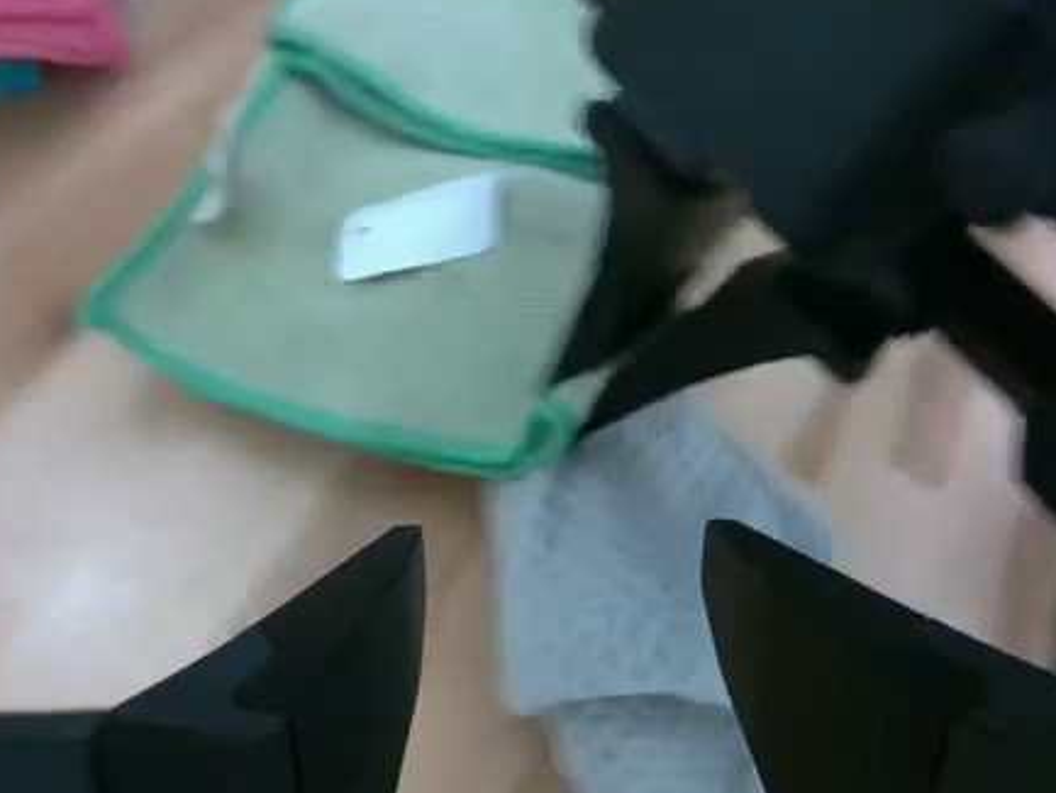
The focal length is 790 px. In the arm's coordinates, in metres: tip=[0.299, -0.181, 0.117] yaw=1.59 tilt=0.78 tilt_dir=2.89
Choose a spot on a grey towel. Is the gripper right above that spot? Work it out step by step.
Grey towel: pixel (640, 620)
Spot straight below the gripper: (412, 654)
Gap right in the picture ≈ 0.050 m
Gap up in the picture ≈ 0.005 m
Picture right, in the arm's axes = (cos(yaw), sin(yaw)) = (cos(1.59), sin(1.59)) = (-0.019, 1.000)
Picture up, in the arm's axes = (-sin(yaw), cos(yaw)) = (-1.000, -0.019)
Move = gap right · picture right + gap up · picture up = 0.050 · (-0.019, 1.000) + 0.005 · (-1.000, -0.019) = (-0.006, 0.050) m
Goal = tip + move = (0.299, -0.181) + (-0.006, 0.050) = (0.293, -0.131) m
Length of the move = √((-0.006)² + 0.050²) = 0.050 m
Lined up (within 0.02 m)? 0.050 ≥ 0.02, so no
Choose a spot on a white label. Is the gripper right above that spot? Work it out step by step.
White label: pixel (420, 225)
Spot straight below the gripper: (412, 654)
Gap right in the picture ≈ -0.004 m
Gap up in the picture ≈ 0.132 m
Picture right, in the arm's axes = (cos(yaw), sin(yaw)) = (cos(1.59), sin(1.59)) = (-0.019, 1.000)
Picture up, in the arm's axes = (-sin(yaw), cos(yaw)) = (-1.000, -0.019)
Move = gap right · picture right + gap up · picture up = -0.004 · (-0.019, 1.000) + 0.132 · (-1.000, -0.019) = (-0.132, -0.007) m
Goal = tip + move = (0.299, -0.181) + (-0.132, -0.007) = (0.167, -0.188) m
Length of the move = √((-0.132)² + (-0.007)²) = 0.132 m
Lined up (within 0.02 m)? 0.132 ≥ 0.02, so no
